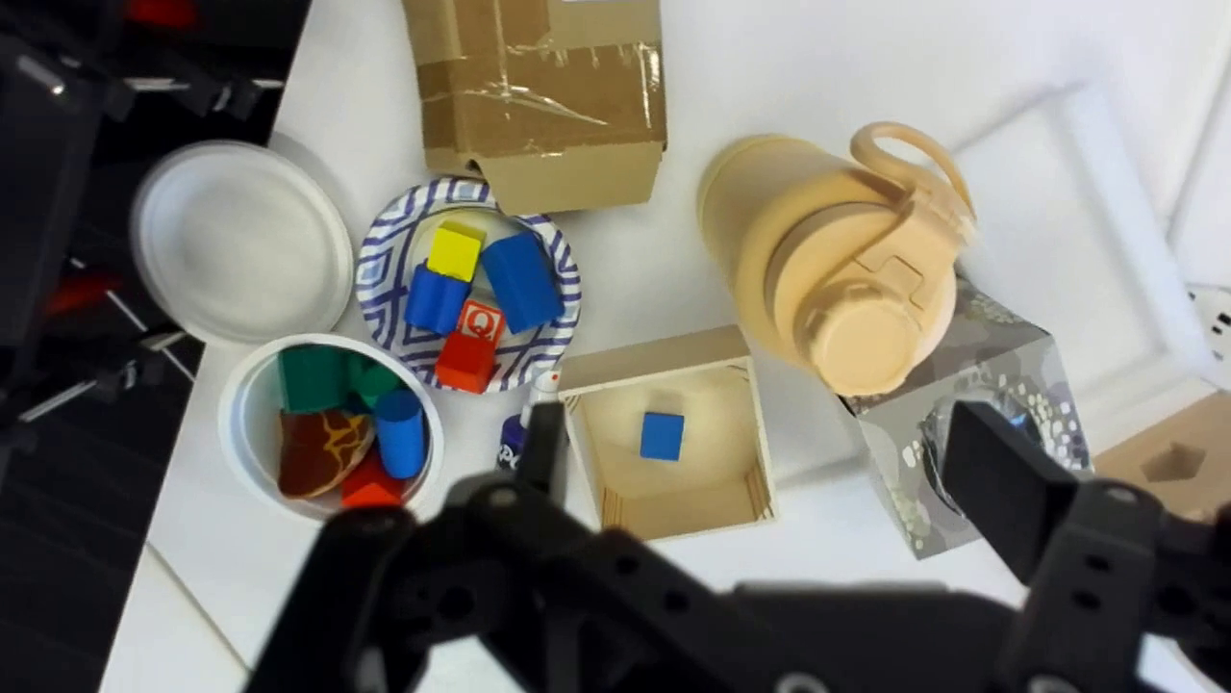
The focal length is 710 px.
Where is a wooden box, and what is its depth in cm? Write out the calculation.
Location: (703, 479)
Endpoints: (649, 343), (687, 534)
Size in pixels = sqrt((687 - 649)**2 + (534 - 343)**2) = 195 px
Actual size ~ 14.0 cm
Distance = focal length * actual size / size in pixels = 710 * 14.0 / 195 = 51.0 cm
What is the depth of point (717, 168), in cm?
45.9
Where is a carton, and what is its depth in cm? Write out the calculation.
Location: (540, 68)
Endpoints: (422, 107), (665, 107)
Size in pixels = 665 - 422 = 243 px
Actual size ~ 14.3 cm
Distance = focal length * actual size / size in pixels = 710 * 14.3 / 243 = 41.8 cm
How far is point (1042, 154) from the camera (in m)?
0.454
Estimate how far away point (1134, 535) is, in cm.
10.3
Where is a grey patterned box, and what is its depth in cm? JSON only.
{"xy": [993, 362], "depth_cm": 38.0}
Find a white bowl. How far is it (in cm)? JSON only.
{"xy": [250, 405], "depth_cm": 48.9}
